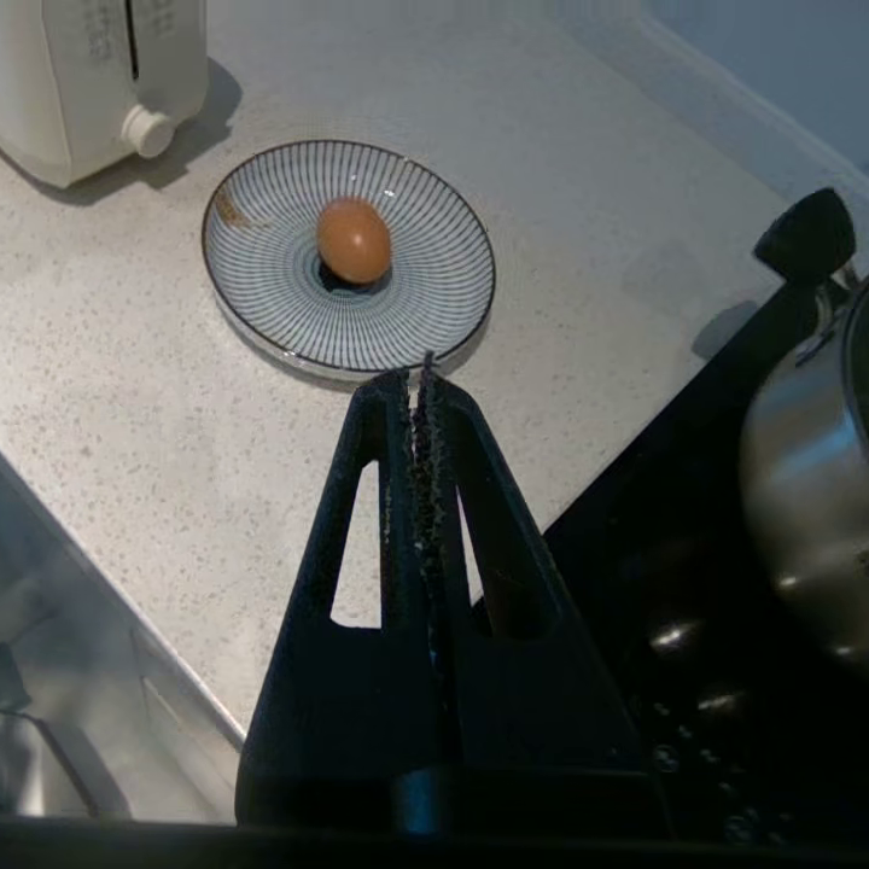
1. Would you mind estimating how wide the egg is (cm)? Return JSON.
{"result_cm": 4.3}
